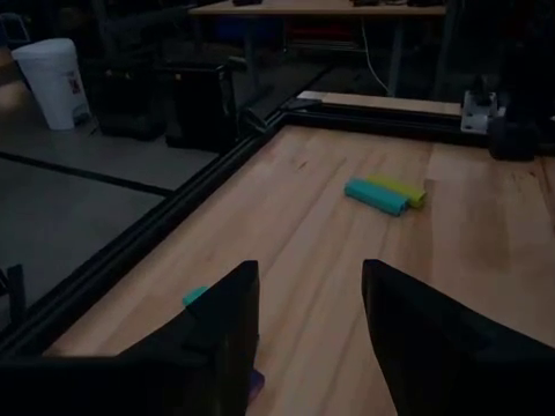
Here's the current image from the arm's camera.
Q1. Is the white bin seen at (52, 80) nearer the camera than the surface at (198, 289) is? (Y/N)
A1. N.

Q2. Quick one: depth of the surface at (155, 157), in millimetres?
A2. 2505 millimetres.

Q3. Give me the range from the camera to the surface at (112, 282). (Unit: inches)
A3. 14.1 inches.

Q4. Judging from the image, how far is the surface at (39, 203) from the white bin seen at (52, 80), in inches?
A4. 49.8 inches.

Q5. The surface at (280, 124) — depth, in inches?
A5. 25.4 inches.

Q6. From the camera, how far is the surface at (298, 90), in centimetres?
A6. 317.8 centimetres.

